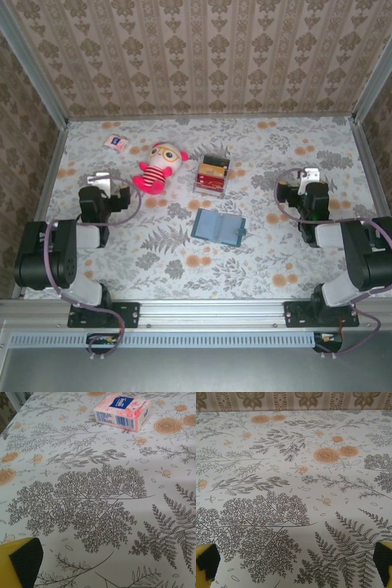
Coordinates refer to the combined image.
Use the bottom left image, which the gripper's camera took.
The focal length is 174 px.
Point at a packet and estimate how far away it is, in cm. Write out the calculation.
Location: (122, 412)
Edges: (95, 406), (148, 416)
Size in the image = sqrt((148 - 95)^2 + (416 - 406)^2) = 54 px
Real size: about 8.1 cm
Distance = focal length * real size / size in the image = 174 * 8.1 / 54 = 26.1 cm
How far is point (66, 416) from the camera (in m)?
0.304
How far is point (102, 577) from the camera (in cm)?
14.1
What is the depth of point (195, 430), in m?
0.246
